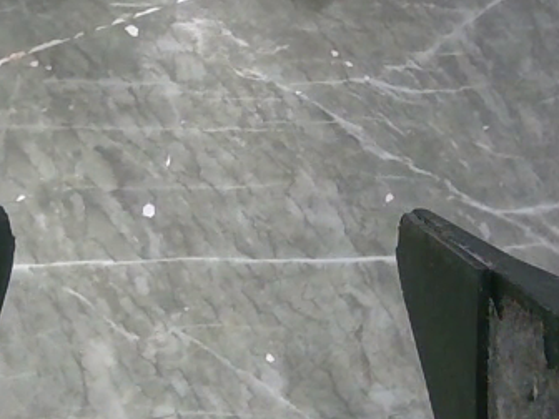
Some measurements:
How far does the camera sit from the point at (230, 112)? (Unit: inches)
14.5 inches
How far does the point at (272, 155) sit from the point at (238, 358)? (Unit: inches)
4.3 inches
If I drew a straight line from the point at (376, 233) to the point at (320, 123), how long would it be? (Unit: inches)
2.7 inches
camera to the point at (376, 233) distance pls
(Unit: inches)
14.2 inches
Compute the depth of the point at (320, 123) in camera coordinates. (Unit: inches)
14.8 inches
